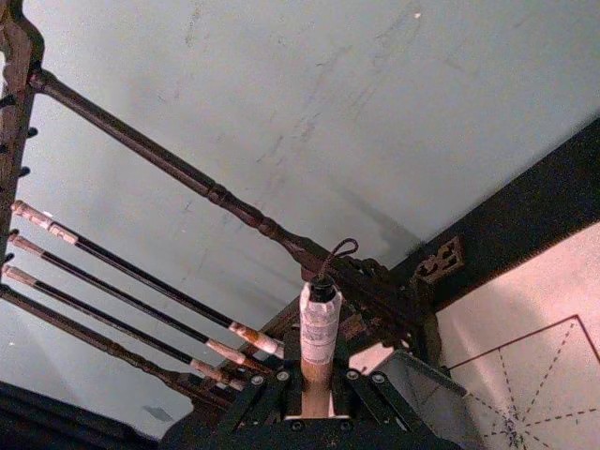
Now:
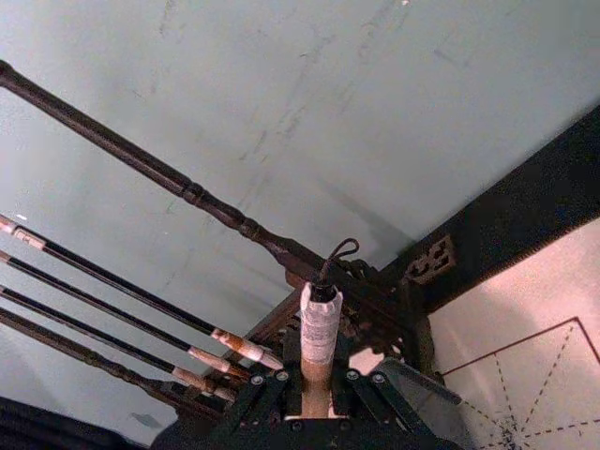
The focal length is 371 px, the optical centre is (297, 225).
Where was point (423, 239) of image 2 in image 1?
[432, 240]
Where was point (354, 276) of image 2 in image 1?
[366, 274]
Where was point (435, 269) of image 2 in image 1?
[443, 269]
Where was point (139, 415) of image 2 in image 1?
[151, 408]
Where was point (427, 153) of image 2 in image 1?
[436, 157]
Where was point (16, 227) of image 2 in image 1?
[51, 223]
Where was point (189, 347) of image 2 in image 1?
[207, 339]
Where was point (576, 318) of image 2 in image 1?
[576, 315]
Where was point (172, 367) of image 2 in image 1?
[190, 358]
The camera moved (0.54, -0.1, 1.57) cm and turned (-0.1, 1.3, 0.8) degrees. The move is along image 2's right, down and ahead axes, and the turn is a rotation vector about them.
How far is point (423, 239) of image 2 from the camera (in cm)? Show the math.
In image 1: (432, 240)
Lens distortion: small
Without the rotation = (432, 240) rotated by (0.1, -1.3, -0.8) degrees = (423, 237)
Disparity in y = 237 - 239 = -2 px, too small to triangulate
Depth: about 36.1 cm
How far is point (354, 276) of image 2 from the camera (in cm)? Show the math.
In image 1: (366, 274)
Lens distortion: small
Without the rotation = (366, 274) rotated by (0.1, -1.3, -0.8) degrees = (358, 272)
Disparity in x = 358 - 354 = 4 px, too small to triangulate
Depth: about 27.8 cm
